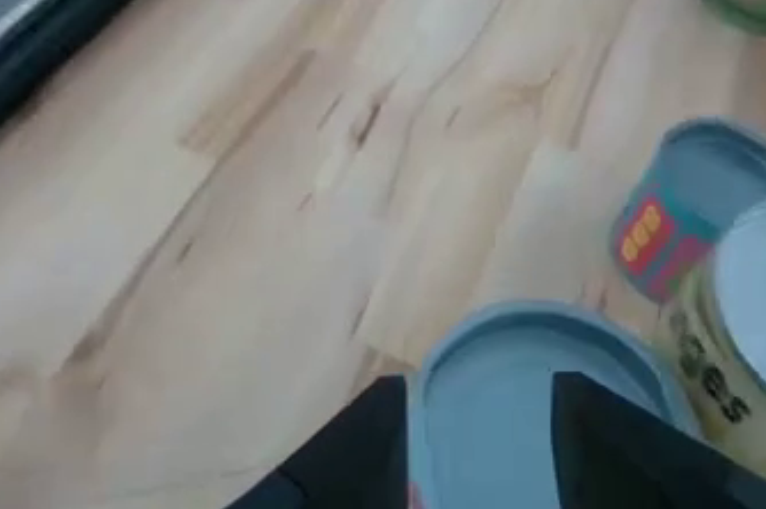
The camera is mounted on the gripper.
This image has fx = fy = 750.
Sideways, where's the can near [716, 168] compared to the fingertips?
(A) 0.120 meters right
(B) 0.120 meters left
(A) 0.120 meters right
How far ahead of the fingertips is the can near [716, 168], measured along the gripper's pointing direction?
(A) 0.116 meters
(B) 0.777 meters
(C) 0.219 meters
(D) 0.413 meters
(C) 0.219 meters
